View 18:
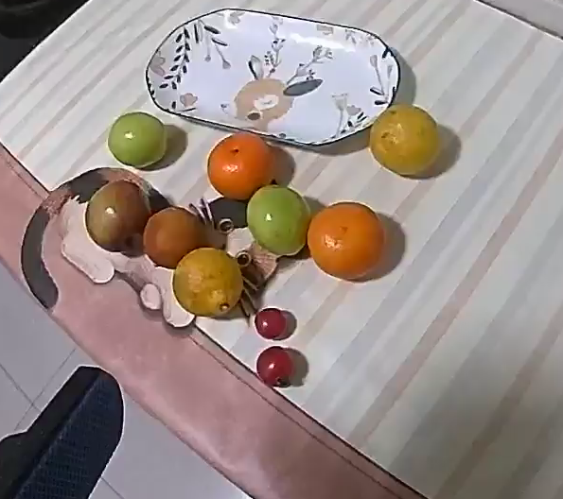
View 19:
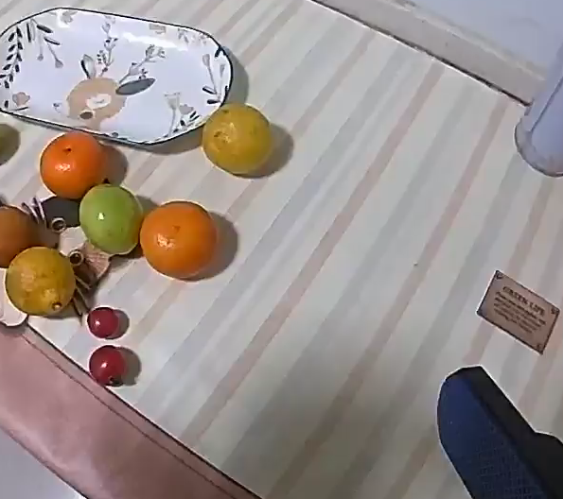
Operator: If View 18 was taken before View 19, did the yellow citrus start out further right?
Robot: yes
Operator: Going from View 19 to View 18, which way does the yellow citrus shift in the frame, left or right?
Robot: right
